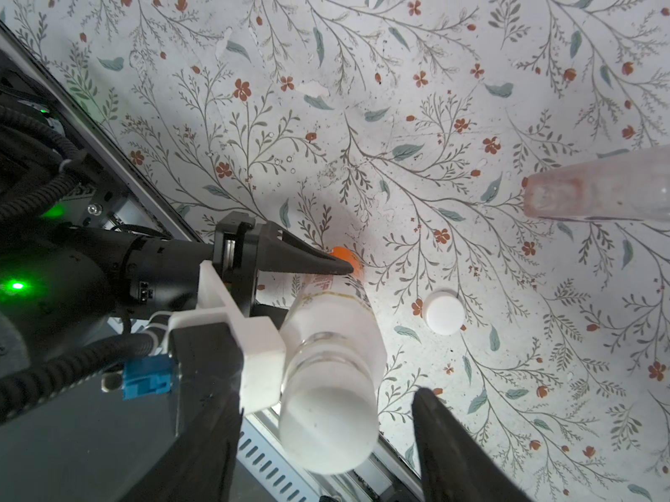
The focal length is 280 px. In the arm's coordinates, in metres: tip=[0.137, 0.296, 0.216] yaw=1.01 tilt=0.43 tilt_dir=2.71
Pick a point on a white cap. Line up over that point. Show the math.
White cap: at (325, 428)
Going straight down, the gripper lands at: (329, 391)
Error right in the picture ≈ -0.001 m
Error up in the picture ≈ -0.014 m
Picture right, in the arm's axes = (cos(yaw), sin(yaw)) = (cos(1.01), sin(1.01)) = (0.532, 0.847)
Picture up, in the arm's axes = (-sin(yaw), cos(yaw)) = (-0.847, 0.532)
Move = error right · picture right + error up · picture up = -0.001 · (0.532, 0.847) + (-0.014) · (-0.847, 0.532) = (0.011, -0.008) m
Goal = tip + move = (0.137, 0.296) + (0.011, -0.008) = (0.148, 0.288) m
Distance to move = √(0.011² + (-0.008)²) = 0.014 m
Lined up already (within 0.02 m)? 0.014 < 0.02, so yes
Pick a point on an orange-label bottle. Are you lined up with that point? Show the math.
Orange-label bottle: at (332, 313)
Going straight down, the gripper lands at: (329, 391)
Error right in the picture ≈ -0.001 m
Error up in the picture ≈ 0.016 m
Picture right, in the arm's axes = (cos(yaw), sin(yaw)) = (cos(1.01), sin(1.01)) = (0.532, 0.847)
Picture up, in the arm's axes = (-sin(yaw), cos(yaw)) = (-0.847, 0.532)
Move = error right · picture right + error up · picture up = -0.001 · (0.532, 0.847) + 0.016 · (-0.847, 0.532) = (-0.014, 0.008) m
Goal = tip + move = (0.137, 0.296) + (-0.014, 0.008) = (0.123, 0.304) m
Distance to move = √((-0.014)² + 0.008²) = 0.016 m
Lined up (within 0.02 m)? 0.016 < 0.02, so yes
